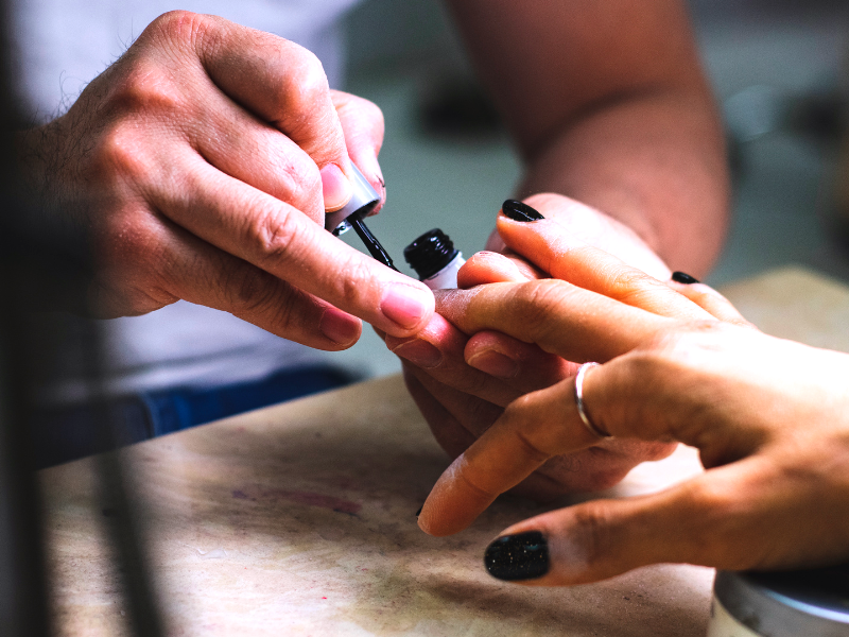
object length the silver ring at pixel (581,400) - 0.7 in
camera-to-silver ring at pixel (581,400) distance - 8.7 in
